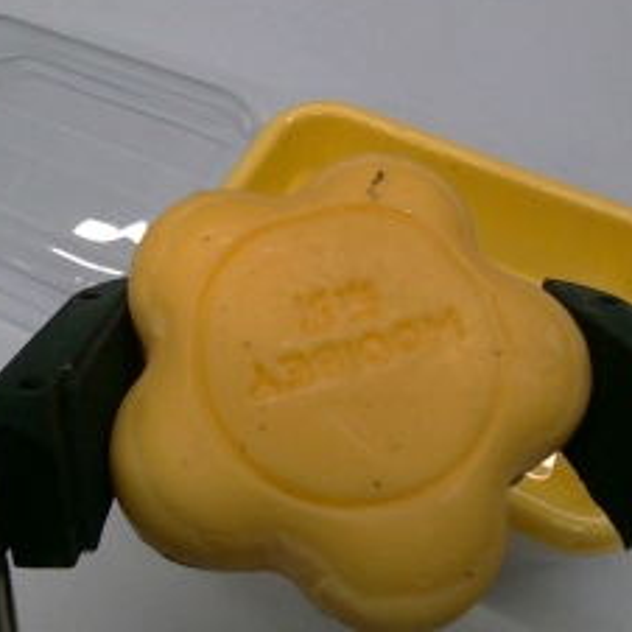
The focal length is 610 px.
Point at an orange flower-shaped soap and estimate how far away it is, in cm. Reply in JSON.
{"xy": [359, 387], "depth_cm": 6.4}
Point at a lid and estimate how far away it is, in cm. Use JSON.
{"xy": [34, 141], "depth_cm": 22.7}
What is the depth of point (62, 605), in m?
0.154
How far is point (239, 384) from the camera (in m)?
0.064
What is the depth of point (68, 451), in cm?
6.6
